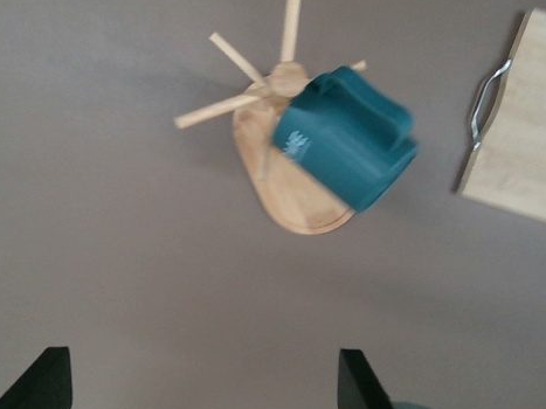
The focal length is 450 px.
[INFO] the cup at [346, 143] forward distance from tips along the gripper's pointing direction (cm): 19
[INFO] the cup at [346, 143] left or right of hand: right
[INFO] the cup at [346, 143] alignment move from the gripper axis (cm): right: 10, then up: 9
